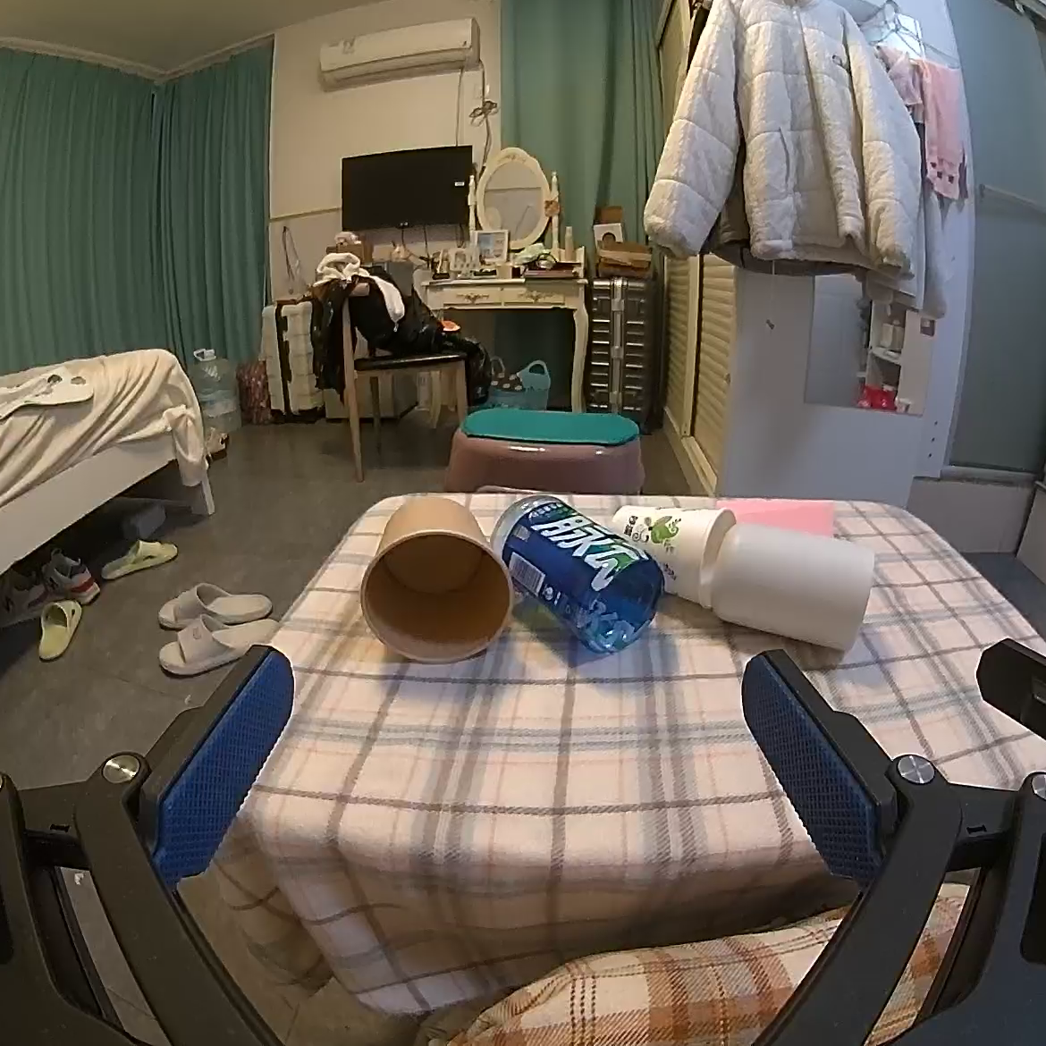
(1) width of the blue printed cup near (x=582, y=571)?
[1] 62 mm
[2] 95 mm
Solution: 1
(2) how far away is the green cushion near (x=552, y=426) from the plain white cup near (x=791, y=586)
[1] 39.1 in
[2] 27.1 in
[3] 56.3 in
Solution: 2
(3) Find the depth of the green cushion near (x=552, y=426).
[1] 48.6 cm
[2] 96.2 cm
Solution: 2
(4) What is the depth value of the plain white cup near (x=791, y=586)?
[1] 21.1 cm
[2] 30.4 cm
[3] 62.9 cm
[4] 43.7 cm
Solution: 2
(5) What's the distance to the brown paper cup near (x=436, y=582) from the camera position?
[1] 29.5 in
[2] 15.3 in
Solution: 2
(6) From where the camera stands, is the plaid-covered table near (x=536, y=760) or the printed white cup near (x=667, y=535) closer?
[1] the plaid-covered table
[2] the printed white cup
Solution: 1
